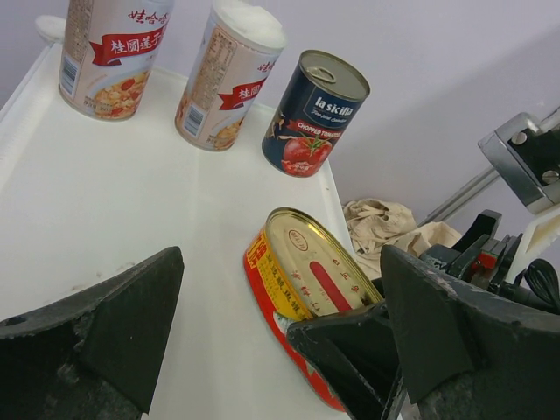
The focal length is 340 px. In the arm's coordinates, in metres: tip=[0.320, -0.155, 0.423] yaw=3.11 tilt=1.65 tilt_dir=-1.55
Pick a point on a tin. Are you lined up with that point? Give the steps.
Tin: pixel (302, 275)
Spot straight below the gripper: (200, 346)
Gap right in the picture ≈ 0.050 m
Gap up in the picture ≈ 0.042 m
Picture right, in the arm's axes = (cos(yaw), sin(yaw)) = (cos(3.11), sin(3.11)) = (-1.000, 0.032)
Picture up, in the arm's axes = (-sin(yaw), cos(yaw)) = (-0.032, -1.000)
Move = gap right * picture right + gap up * picture up = 0.050 * (-1.000, 0.032) + 0.042 * (-0.032, -1.000) = (-0.051, -0.040) m
New position = tip + move = (0.320, -0.155) + (-0.051, -0.040) = (0.269, -0.195) m
Distance to move = sqrt((-0.051)^2 + (-0.040)^2) = 0.065 m
Lined up (within 0.02 m)? 0.065 >= 0.02, so no
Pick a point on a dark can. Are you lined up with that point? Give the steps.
Dark can: pixel (327, 91)
Spot straight below the gripper: (200, 346)
Gap right in the picture ≈ 0.045 m
Gap up in the picture ≈ 0.195 m
Picture right, in the arm's axes = (cos(yaw), sin(yaw)) = (cos(3.11), sin(3.11)) = (-1.000, 0.032)
Picture up, in the arm's axes = (-sin(yaw), cos(yaw)) = (-0.032, -1.000)
Move = gap right * picture right + gap up * picture up = 0.045 * (-1.000, 0.032) + 0.195 * (-0.032, -1.000) = (-0.051, -0.194) m
New position = tip + move = (0.320, -0.155) + (-0.051, -0.194) = (0.269, -0.349) m
Distance to move = sqrt((-0.051)^2 + (-0.194)^2) = 0.201 m
Lined up (within 0.02 m)? 0.201 >= 0.02, so no
